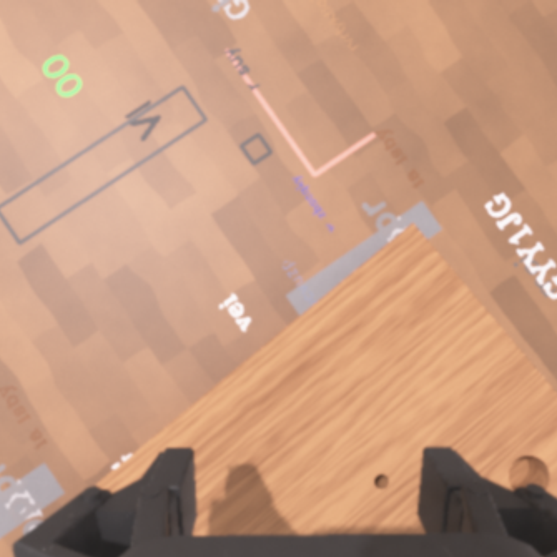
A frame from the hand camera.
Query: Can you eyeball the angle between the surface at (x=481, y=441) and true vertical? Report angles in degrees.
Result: ~90°
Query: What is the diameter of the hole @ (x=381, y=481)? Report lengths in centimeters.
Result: ~0.6 cm
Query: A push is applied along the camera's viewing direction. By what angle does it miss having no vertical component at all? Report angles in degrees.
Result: ~82°
